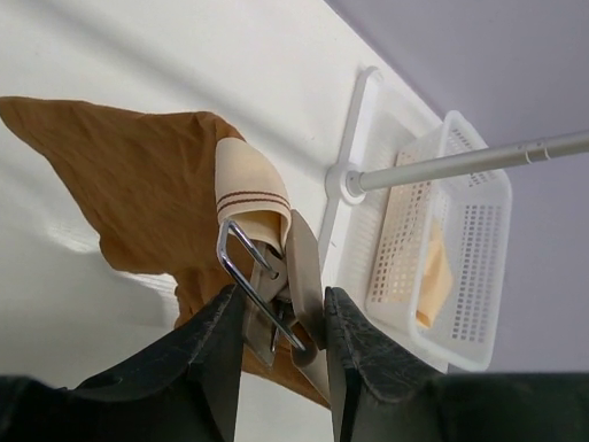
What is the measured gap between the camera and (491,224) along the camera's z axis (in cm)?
79.2

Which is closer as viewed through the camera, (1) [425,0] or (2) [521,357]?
(1) [425,0]

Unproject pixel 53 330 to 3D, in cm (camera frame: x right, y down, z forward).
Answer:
(-19.2, 8.7, 35.5)

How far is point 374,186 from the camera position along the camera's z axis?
573mm

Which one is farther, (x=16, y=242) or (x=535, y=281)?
(x=535, y=281)

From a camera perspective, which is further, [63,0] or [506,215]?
[506,215]

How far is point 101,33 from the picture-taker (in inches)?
15.69

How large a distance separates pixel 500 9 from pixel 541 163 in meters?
0.409

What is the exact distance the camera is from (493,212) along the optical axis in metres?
0.799

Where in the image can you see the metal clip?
[268,291]

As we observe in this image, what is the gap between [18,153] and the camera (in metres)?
0.348

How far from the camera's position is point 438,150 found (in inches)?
24.67

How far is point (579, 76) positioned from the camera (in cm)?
66.3

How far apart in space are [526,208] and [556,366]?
1.000ft

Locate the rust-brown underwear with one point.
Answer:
[128,193]

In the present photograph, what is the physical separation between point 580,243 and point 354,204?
47.0 cm

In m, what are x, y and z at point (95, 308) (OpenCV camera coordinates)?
(-0.169, 0.074, 0.380)

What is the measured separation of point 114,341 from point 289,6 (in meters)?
0.439

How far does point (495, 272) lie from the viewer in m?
0.754
